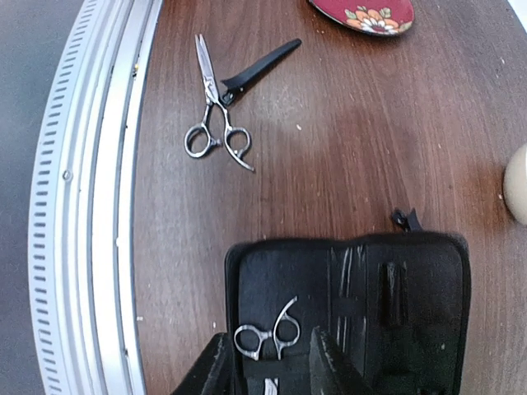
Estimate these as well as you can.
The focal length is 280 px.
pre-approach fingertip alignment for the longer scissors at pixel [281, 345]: right 0.9 centimeters, down 11.1 centimeters
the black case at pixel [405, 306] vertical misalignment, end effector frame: down 8.0 centimeters
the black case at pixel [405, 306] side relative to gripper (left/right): right
